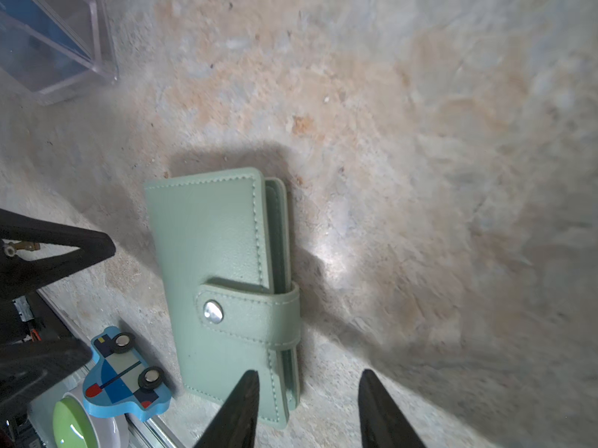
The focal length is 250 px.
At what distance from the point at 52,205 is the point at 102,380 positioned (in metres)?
0.16

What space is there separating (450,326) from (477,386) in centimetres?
2.1

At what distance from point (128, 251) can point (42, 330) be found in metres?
0.24

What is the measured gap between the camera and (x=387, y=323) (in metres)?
0.09

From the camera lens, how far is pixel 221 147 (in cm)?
11.6

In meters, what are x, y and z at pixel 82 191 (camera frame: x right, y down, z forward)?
(-0.165, -0.023, 0.198)

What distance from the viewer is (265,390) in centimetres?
10.3

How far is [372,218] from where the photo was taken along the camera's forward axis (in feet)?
0.29

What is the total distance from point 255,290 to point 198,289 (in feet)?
0.09

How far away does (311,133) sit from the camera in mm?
94

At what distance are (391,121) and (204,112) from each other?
8.3 centimetres

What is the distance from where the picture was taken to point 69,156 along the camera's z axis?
7.72 inches

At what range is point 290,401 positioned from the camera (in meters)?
0.11

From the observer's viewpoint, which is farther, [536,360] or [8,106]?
[8,106]

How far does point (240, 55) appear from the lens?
10.3 cm

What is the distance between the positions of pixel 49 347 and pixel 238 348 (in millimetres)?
76

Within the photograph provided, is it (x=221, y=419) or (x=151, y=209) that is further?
(x=151, y=209)

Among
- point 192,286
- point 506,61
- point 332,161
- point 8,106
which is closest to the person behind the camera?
point 506,61

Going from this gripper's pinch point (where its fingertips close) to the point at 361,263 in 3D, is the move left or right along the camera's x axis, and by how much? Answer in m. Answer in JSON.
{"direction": "right", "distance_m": 0.023}

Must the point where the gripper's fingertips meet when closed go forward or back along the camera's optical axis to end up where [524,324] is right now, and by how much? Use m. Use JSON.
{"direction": "back", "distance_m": 0.020}

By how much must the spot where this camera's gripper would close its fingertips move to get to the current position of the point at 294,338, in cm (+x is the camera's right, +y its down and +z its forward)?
(-0.3, -1.4, 0.6)

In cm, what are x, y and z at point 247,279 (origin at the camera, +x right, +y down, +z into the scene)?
(-2.0, 2.0, 9.8)

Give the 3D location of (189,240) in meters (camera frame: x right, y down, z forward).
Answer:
(-0.047, 0.007, 0.110)

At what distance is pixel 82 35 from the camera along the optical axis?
0.13m

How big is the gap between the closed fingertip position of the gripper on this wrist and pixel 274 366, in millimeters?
14

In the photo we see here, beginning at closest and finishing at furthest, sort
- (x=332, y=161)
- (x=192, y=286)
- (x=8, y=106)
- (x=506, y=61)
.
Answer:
1. (x=506, y=61)
2. (x=332, y=161)
3. (x=192, y=286)
4. (x=8, y=106)
